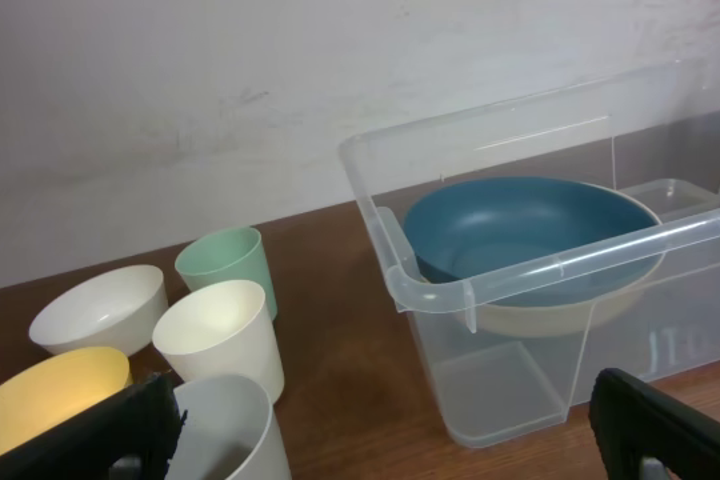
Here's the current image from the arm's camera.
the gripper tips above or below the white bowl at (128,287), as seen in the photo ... below
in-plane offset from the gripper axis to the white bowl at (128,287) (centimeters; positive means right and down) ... -27.4, 17.0
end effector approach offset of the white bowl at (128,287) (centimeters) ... 31.2
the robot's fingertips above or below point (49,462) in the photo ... above
